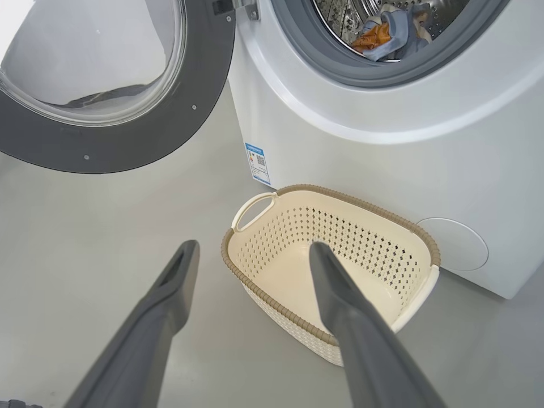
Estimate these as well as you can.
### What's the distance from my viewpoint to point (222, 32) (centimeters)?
41.5

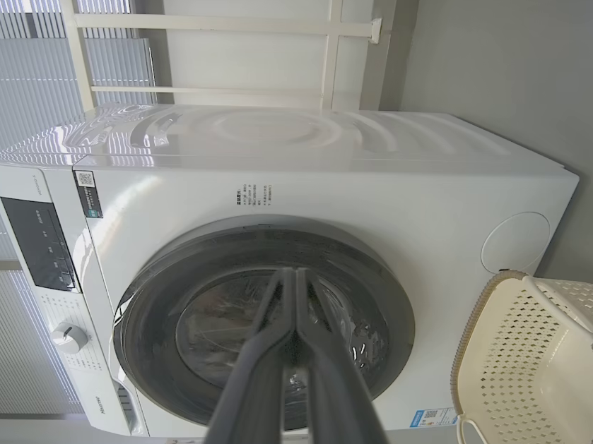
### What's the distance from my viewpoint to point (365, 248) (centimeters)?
43.4

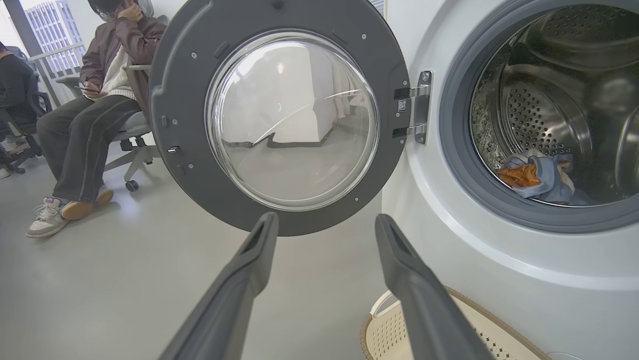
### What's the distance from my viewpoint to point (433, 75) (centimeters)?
41.6

